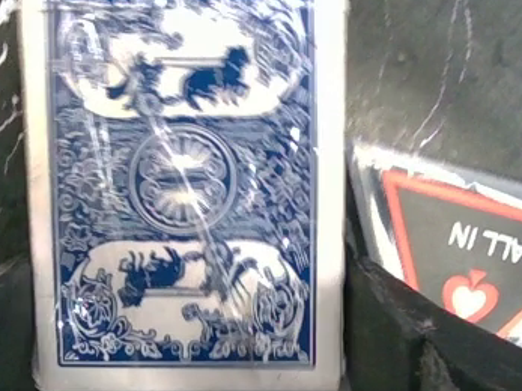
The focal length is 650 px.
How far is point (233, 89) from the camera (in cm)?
12.0
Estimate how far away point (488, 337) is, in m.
0.097
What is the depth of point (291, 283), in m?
0.125
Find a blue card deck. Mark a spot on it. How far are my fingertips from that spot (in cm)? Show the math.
Where the fingertips would meet: pixel (187, 272), depth ≈ 14.9 cm
Blue card deck: pixel (182, 51), depth ≈ 12.0 cm
Forward = object depth - fingertip depth = 12.0 - 14.9 = -2.9 cm
Right of the fingertips ≈ 0.1 cm
Down from the fingertips ≈ -4.4 cm
Distance = √(forward² + right² + down²) = √((-2.9)² + 0.1² + (-4.4)²) = 5.3 cm
